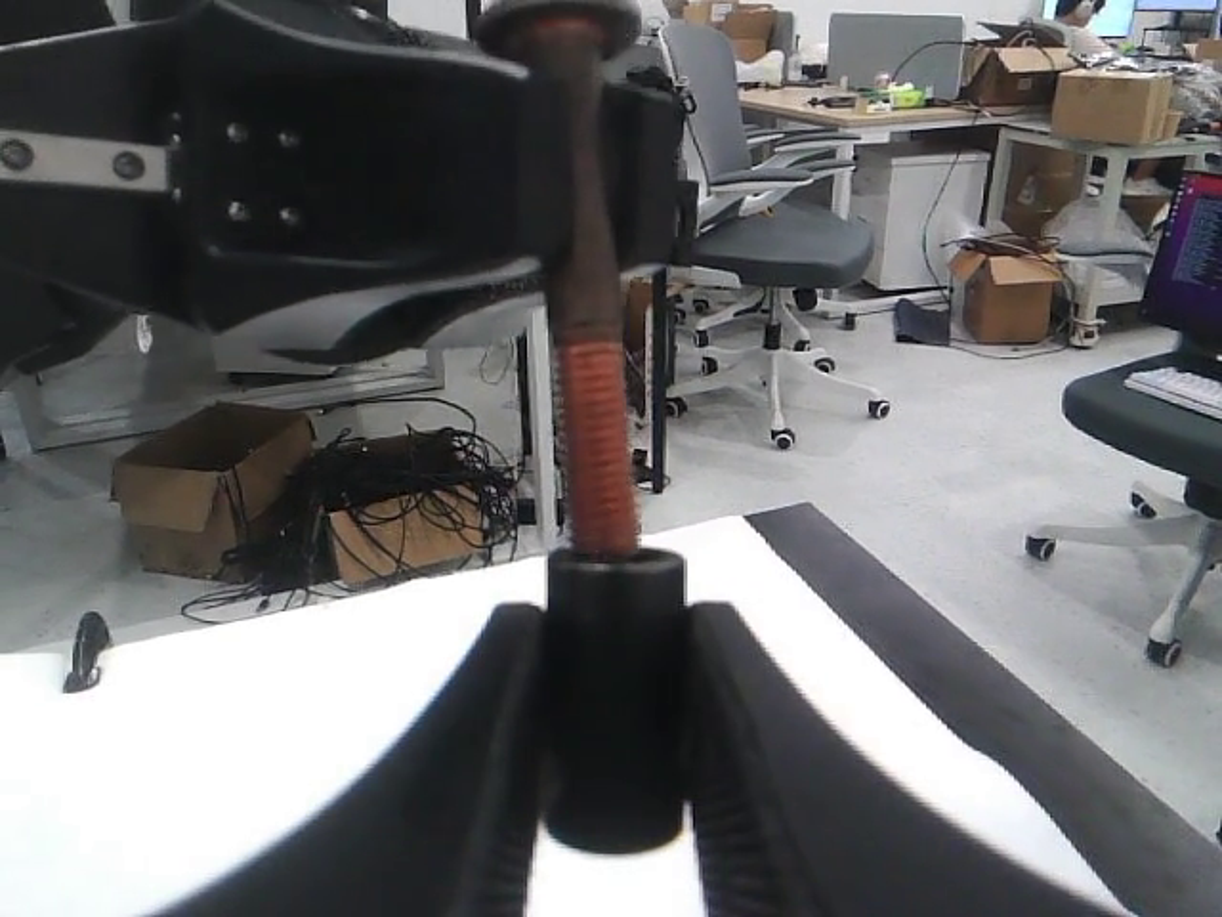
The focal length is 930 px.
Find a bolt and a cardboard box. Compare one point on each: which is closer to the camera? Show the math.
Bolt: pixel (14, 151), depth ≈ 14.6 cm
Cardboard box: pixel (1007, 287), depth ≈ 318.9 cm
Comparison: 14.6 < 318.9
Answer: bolt
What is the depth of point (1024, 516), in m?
2.23
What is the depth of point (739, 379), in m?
2.90
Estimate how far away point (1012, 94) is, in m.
3.39
